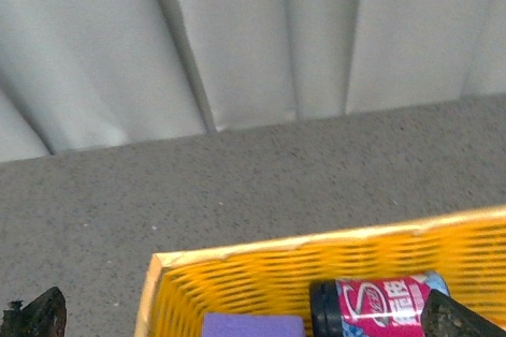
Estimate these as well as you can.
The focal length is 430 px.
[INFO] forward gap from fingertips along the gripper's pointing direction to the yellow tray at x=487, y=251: 0.137 metres
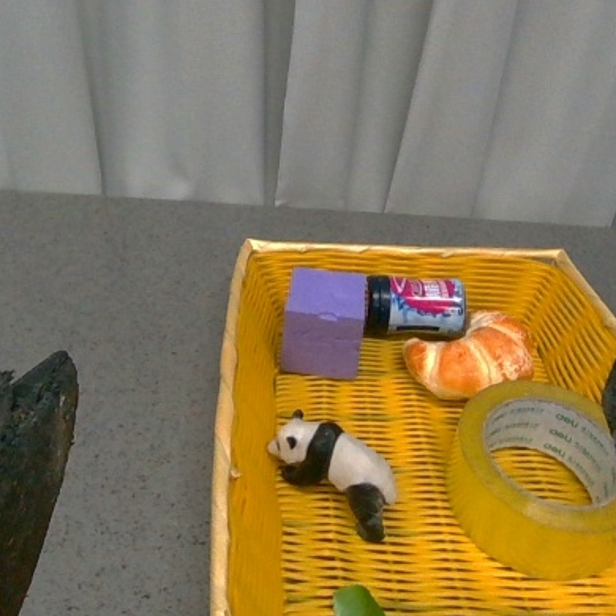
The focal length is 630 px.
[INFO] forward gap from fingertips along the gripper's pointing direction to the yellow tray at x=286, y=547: 0.153 metres
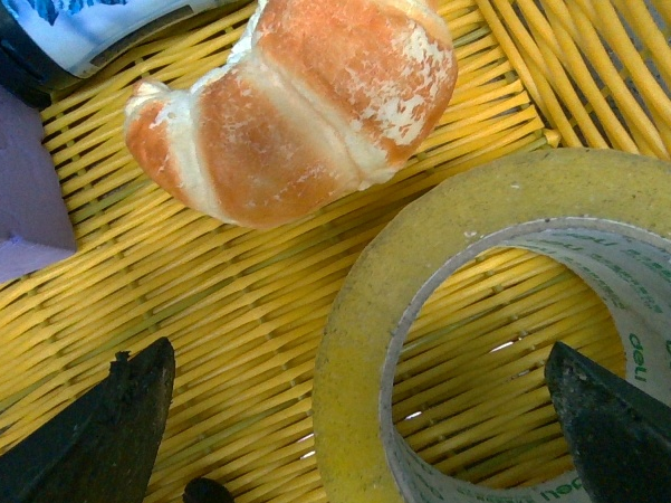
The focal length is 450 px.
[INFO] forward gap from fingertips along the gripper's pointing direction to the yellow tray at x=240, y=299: 0.044 metres
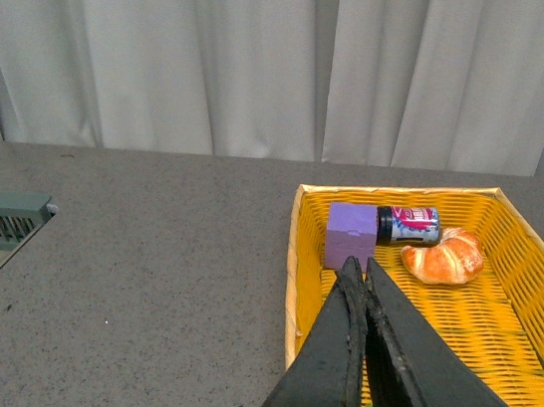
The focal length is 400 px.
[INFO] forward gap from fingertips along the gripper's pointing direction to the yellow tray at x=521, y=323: 0.222 metres
